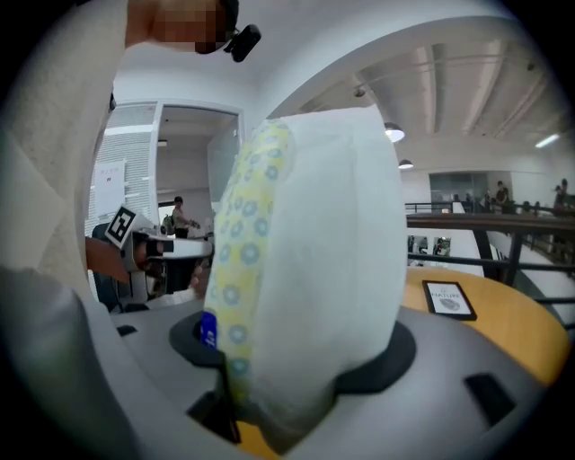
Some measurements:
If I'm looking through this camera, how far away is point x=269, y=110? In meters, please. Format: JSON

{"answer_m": 1.14}

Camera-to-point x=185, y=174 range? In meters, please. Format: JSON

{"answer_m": 2.45}

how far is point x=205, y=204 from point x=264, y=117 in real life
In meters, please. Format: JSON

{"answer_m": 2.42}

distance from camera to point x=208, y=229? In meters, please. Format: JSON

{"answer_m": 2.75}

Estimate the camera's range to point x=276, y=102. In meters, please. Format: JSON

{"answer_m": 1.04}

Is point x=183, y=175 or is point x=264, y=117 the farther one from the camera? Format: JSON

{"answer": "point x=183, y=175"}

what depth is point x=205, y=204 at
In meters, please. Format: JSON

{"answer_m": 2.84}

